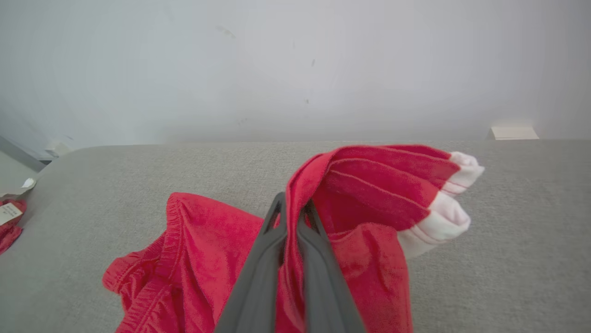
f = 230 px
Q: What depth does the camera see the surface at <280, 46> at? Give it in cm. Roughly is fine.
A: I'd say 43 centimeters.
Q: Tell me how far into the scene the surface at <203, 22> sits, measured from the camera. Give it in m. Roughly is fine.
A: The camera is 0.42 meters from the surface at <203, 22>.
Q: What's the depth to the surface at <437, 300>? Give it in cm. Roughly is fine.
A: Roughly 17 centimeters from the viewpoint.
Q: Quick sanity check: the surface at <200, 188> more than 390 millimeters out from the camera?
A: Nope.
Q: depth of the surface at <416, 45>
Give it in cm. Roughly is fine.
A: About 38 centimeters.
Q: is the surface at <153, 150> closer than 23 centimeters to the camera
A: Nope.
